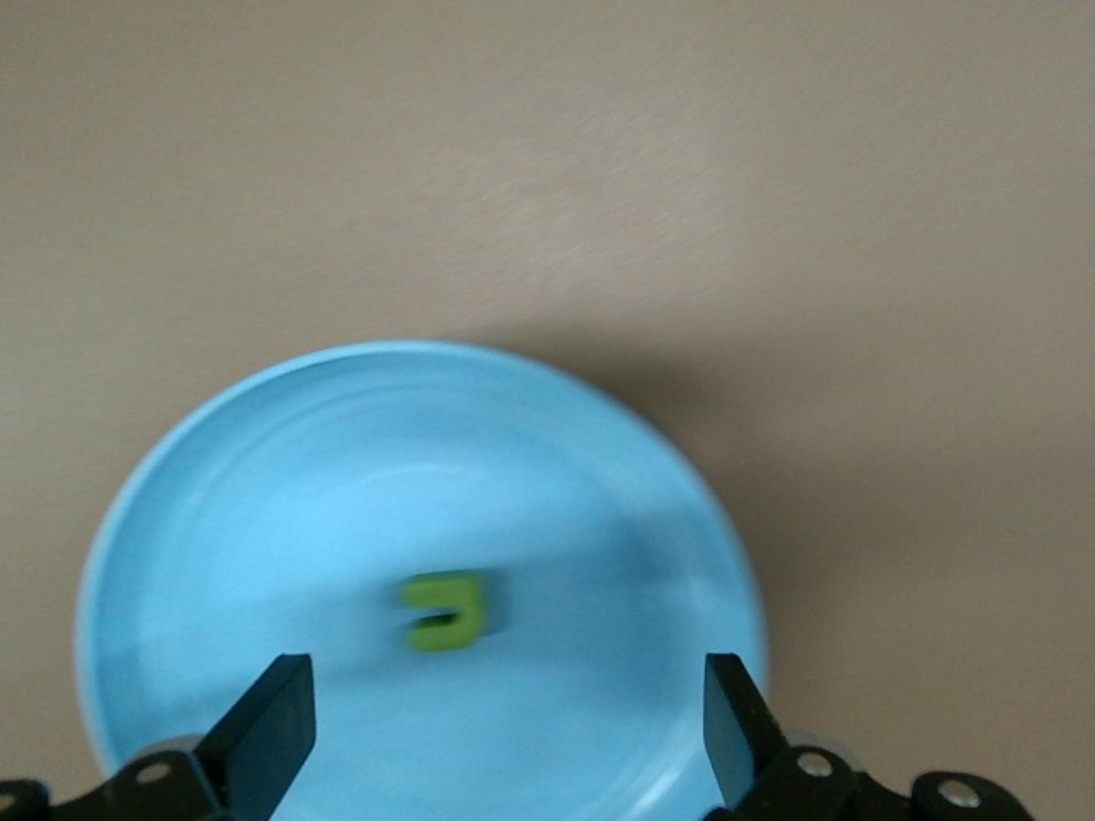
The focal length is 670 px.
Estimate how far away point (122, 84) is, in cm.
18.9
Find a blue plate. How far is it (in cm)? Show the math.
Location: (259, 515)
Edges: (82, 581), (753, 581)
Span in pixels = 753 - 82 = 671 px
Actual span ≈ 19.0 cm
Distance from the camera = focal length · actual span / span in pixels = 670 · 19.0 / 671 = 19.0 cm
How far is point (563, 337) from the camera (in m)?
0.199
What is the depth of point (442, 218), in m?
0.194
